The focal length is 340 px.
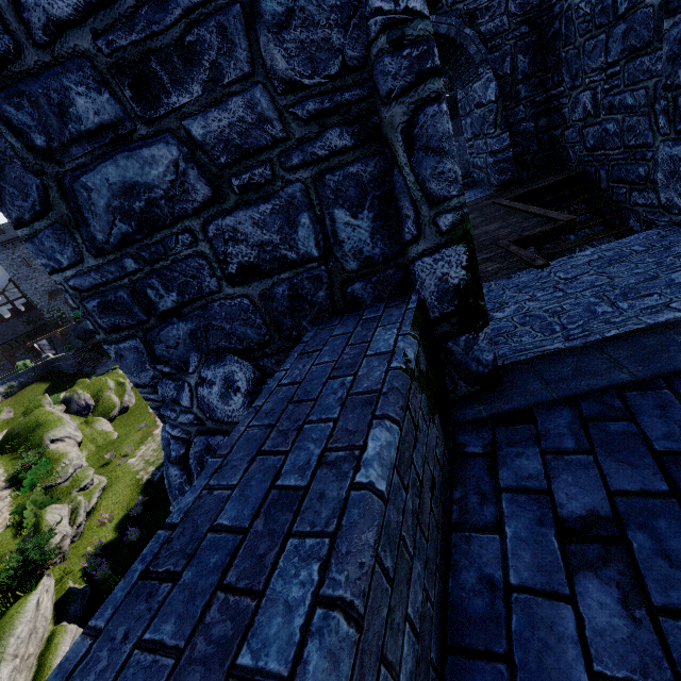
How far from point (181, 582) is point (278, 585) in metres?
0.40

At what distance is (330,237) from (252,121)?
92cm

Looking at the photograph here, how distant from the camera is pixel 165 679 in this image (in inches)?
37.5

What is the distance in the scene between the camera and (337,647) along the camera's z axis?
892 millimetres

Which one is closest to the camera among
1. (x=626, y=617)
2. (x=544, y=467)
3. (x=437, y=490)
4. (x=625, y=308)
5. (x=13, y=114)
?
(x=626, y=617)

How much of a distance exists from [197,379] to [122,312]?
2.86 ft

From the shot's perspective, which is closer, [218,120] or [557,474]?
[557,474]

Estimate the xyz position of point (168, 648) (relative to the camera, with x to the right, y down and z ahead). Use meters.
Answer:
(-0.52, 0.92, 1.02)

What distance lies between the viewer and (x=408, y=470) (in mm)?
1579

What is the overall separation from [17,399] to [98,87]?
1950 inches

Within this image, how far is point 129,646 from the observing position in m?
1.07

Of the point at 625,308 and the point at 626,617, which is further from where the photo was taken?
the point at 625,308

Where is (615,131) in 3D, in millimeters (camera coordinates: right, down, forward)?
(5532, -4205, 6848)

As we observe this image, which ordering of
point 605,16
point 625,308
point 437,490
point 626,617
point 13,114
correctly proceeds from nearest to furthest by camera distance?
point 626,617, point 437,490, point 13,114, point 625,308, point 605,16

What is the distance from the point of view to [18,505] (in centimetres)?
1719

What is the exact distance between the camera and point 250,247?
270cm

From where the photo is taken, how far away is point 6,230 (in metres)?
50.8

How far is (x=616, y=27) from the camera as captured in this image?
6090mm

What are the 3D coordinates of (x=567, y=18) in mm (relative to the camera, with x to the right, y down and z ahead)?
(4801, -6802, 7195)

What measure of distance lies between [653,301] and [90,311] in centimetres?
509

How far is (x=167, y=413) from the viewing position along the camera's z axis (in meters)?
3.33

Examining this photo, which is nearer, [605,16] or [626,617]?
[626,617]

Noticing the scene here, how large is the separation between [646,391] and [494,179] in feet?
28.9
